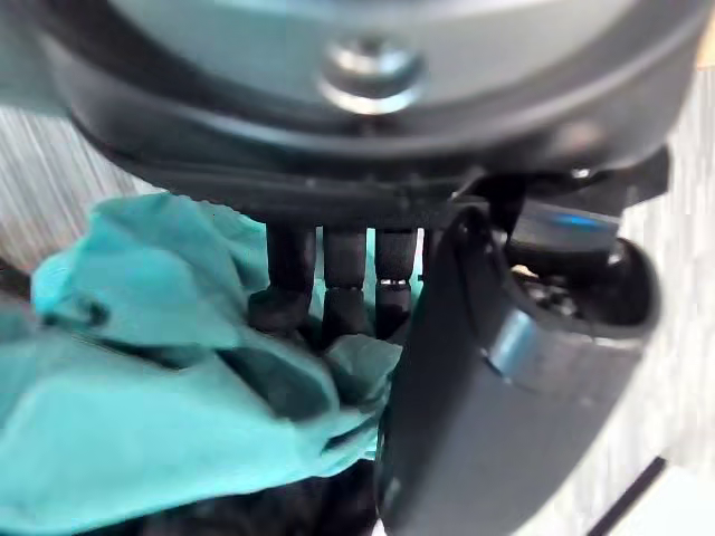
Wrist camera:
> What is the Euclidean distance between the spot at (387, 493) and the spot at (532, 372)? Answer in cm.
4.9
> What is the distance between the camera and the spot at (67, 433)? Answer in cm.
8.2
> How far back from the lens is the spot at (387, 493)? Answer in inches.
2.9
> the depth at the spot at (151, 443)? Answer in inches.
3.4
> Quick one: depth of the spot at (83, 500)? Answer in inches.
3.4
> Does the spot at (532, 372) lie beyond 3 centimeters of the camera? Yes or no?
yes
